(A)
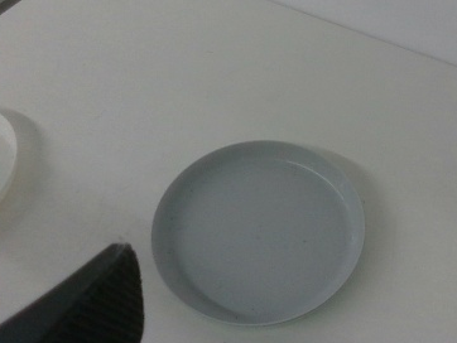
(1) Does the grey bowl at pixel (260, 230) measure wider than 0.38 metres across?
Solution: No
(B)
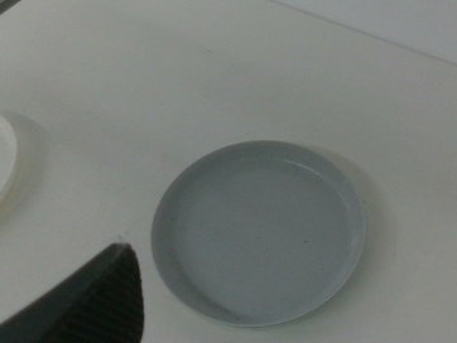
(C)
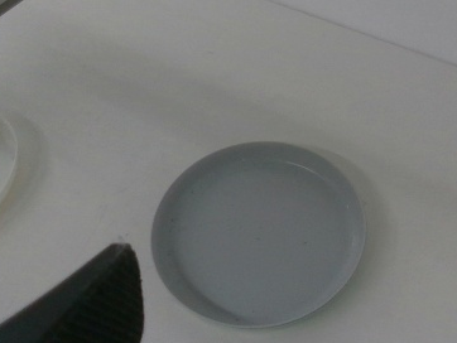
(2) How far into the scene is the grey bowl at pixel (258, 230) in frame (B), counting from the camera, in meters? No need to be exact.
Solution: 0.52 metres
